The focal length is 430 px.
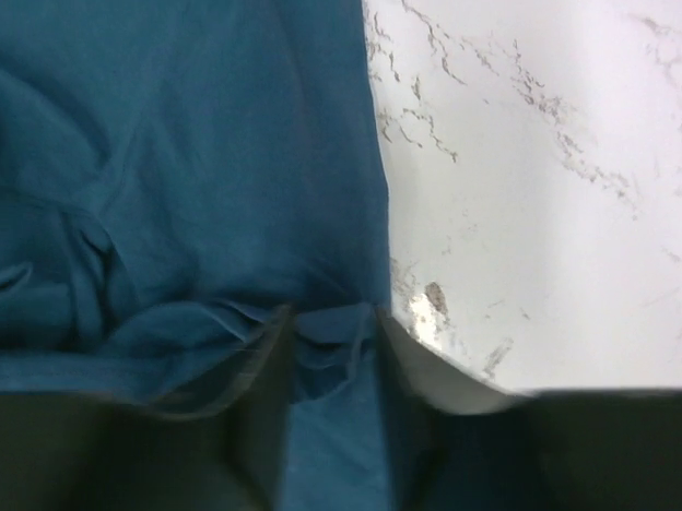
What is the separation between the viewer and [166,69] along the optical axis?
0.17 metres

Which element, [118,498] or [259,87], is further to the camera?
[259,87]

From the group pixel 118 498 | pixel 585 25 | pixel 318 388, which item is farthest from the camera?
pixel 585 25

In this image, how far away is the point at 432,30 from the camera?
0.605 feet

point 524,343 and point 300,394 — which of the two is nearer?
point 300,394

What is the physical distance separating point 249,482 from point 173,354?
0.350 ft

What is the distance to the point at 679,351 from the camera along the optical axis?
19.2cm

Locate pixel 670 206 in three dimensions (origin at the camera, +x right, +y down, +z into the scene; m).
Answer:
(0.147, -0.022, 0.189)

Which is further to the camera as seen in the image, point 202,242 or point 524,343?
point 524,343

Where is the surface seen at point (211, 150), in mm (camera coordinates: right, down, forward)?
(-50, -41, 164)

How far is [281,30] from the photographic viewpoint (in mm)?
168

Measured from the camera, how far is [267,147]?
165 mm

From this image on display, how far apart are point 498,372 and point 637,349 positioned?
0.06 m

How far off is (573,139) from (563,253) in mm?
51

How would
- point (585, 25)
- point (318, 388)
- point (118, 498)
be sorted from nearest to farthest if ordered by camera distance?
point (118, 498)
point (318, 388)
point (585, 25)

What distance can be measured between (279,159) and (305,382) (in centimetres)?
8.7

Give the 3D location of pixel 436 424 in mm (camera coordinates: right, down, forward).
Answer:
(14, 25, 63)

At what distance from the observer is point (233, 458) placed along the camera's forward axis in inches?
2.74

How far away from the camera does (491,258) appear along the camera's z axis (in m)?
0.19

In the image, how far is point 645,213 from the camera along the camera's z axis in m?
0.19

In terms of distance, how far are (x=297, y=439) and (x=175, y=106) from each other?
0.14 m

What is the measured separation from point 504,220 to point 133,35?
0.17 meters

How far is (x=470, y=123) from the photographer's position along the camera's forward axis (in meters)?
0.19
